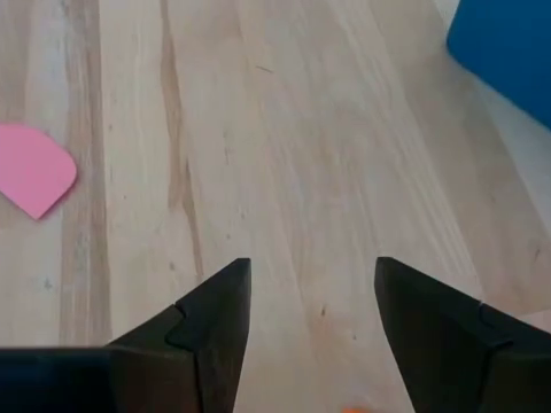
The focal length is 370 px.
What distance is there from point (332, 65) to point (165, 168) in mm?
126

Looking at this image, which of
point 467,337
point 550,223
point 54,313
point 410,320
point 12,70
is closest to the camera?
point 467,337

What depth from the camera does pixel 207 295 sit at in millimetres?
79

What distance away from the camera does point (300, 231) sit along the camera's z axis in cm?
20.1

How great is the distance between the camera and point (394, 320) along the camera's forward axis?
0.302 feet

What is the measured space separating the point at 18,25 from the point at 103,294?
7.83 inches

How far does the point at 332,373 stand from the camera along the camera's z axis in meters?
0.174

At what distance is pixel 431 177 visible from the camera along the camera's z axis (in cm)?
21.5

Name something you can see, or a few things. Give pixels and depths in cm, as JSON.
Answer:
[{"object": "pink spatula", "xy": [12, 162], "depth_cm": 20.9}]

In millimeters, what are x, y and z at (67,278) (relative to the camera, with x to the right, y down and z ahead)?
(-106, 36, 188)

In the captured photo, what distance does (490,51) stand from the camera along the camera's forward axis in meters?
0.223

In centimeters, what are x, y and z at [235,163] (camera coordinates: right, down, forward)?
(-2.3, -2.5, 21.5)

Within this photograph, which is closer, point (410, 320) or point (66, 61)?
point (410, 320)

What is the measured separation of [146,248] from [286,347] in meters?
0.088

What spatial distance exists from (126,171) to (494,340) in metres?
0.198

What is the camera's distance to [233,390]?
0.085 metres

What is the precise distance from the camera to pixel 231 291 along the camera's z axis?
80mm

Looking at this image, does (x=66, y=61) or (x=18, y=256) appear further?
(x=66, y=61)
